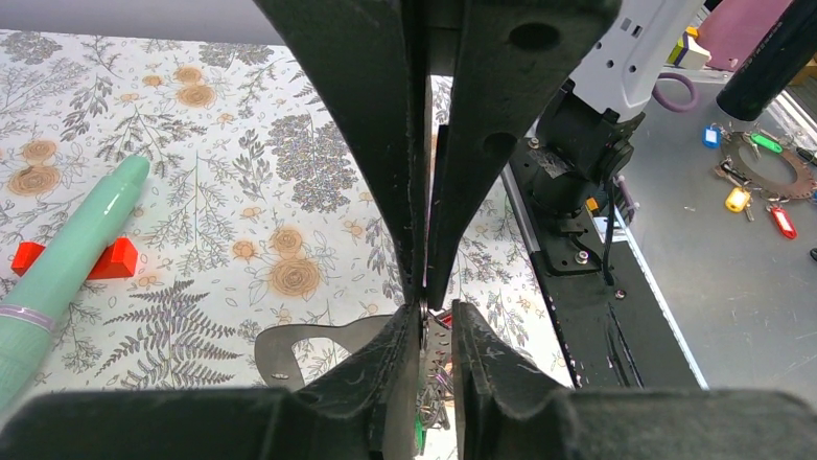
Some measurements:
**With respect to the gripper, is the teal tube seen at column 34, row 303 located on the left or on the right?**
left

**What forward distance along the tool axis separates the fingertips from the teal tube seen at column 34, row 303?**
9.7 centimetres

